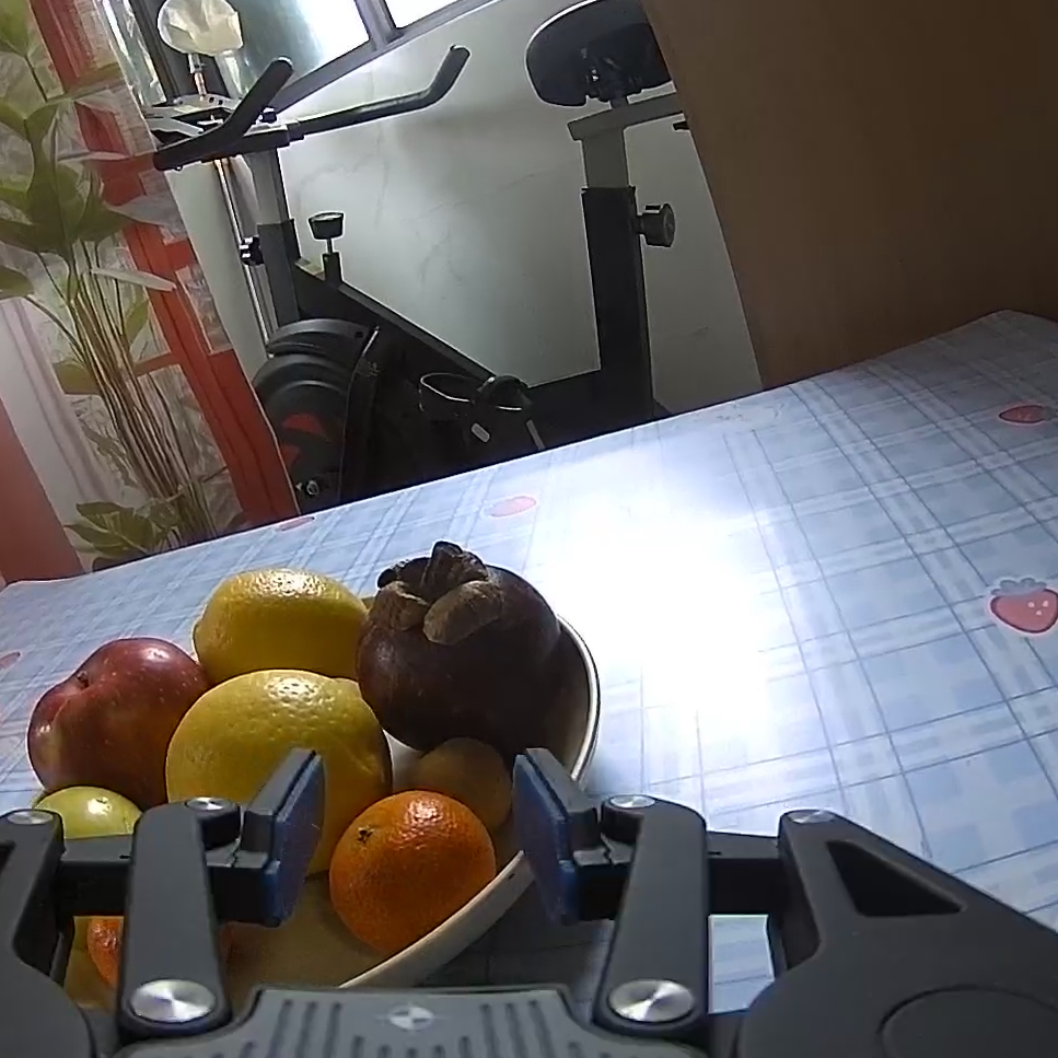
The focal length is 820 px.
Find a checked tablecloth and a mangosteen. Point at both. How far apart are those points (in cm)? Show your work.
Checked tablecloth: pixel (910, 611), depth ≈ 21.9 cm
Mangosteen: pixel (462, 654), depth ≈ 21.1 cm
Offset across the image ≈ 14.2 cm
Depth offset = 21.9 - 21.1 = 0.8 cm
Straight-line distance = √(offset across the image² + depth offset²) = √(14.2² + 0.8²) = 14.2 cm
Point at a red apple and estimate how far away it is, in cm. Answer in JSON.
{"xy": [117, 720], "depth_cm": 23.5}
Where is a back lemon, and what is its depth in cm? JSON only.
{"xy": [281, 621], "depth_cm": 26.7}
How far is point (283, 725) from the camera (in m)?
0.195
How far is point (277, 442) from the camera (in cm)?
142.4
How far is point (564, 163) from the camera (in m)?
1.162
